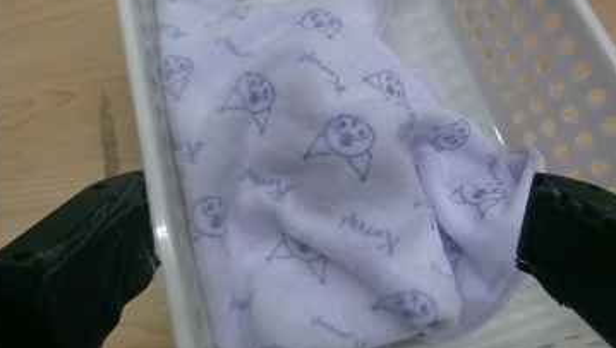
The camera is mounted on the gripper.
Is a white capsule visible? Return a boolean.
False

Does this frame include the white basket? Return a boolean.
True

Camera-to-pixel (585, 175) range, in cm?
19.2 cm

Where in the image can you see a lilac cloth?
(320, 186)

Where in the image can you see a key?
I can't spot any key.

Find the distance between pixel (381, 300) and the camera. (in cm)
15.5 cm

